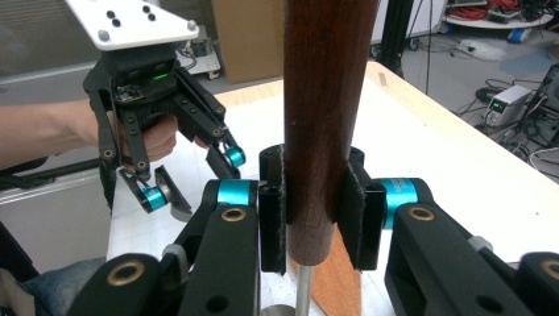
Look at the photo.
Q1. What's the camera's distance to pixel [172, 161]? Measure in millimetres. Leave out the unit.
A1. 459

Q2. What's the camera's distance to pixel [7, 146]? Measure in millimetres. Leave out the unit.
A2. 293

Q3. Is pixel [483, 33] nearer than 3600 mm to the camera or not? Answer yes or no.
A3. yes

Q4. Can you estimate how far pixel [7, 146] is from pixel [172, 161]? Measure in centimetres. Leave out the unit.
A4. 19.9

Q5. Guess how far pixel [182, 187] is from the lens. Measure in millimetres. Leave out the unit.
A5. 415

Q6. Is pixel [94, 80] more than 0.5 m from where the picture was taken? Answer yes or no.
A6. no

